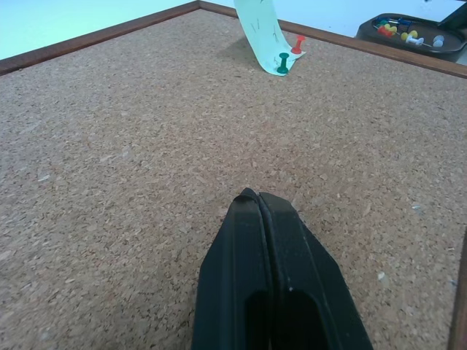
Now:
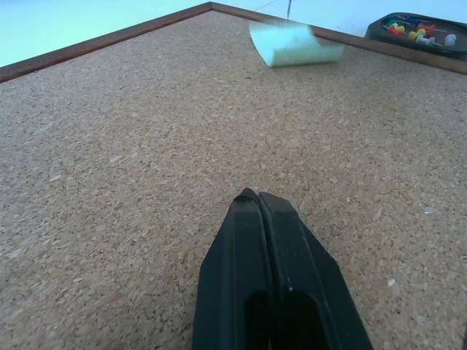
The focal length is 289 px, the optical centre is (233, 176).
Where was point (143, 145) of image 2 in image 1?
[133, 144]
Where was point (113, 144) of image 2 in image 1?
[103, 143]
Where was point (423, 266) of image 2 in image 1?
[411, 259]
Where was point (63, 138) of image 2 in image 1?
[51, 138]
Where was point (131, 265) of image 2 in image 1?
[124, 264]
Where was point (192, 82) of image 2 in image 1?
[181, 80]
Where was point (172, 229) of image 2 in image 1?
[165, 227]
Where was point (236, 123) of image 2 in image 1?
[227, 121]
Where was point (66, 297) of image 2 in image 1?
[58, 298]
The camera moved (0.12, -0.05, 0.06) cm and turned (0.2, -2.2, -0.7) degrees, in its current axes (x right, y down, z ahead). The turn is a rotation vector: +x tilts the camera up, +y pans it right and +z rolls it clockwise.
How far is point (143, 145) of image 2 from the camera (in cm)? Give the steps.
Same point in image 1: (133, 144)
Lens distortion: small
With the camera's turn undone = (133, 144) rotated by (-0.2, 2.2, 0.7) degrees = (146, 144)
Parallax in x = 146 - 143 = 3 px, too small to triangulate
Depth by eye ≈ 13.9 cm
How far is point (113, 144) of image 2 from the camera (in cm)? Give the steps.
Same point in image 1: (103, 143)
Lens distortion: small
With the camera's turn undone = (103, 143) rotated by (-0.2, 2.2, 0.7) degrees = (117, 143)
Parallax in x = 117 - 113 = 4 px, too small to triangulate
Depth by eye ≈ 13.9 cm
